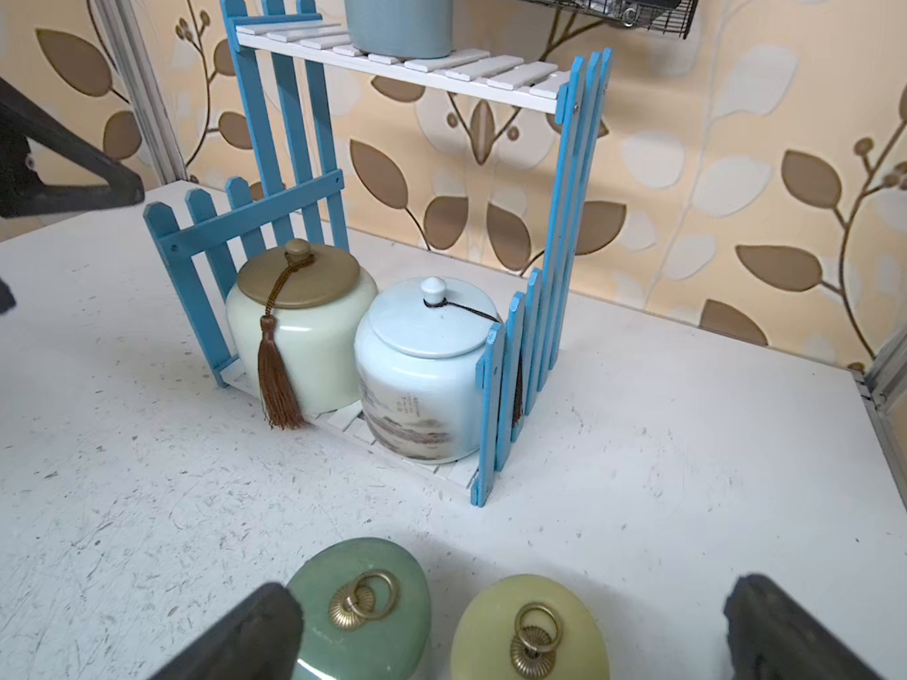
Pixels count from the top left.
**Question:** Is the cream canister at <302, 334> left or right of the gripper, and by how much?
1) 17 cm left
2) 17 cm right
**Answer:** 1

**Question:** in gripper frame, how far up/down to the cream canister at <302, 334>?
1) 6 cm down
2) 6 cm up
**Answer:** 1

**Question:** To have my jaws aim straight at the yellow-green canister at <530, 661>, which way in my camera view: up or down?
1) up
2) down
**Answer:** 2

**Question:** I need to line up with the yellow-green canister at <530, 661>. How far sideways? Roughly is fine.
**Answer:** 1 cm right

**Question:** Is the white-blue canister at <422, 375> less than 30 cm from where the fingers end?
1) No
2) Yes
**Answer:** 2

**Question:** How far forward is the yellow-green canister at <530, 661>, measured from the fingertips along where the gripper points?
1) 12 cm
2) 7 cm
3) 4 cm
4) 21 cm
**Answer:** 2

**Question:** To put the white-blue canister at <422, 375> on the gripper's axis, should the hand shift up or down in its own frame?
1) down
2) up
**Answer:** 1

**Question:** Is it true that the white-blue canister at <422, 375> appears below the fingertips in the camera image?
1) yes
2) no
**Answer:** 2

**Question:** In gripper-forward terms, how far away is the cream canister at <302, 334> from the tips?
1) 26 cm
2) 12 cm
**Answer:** 1

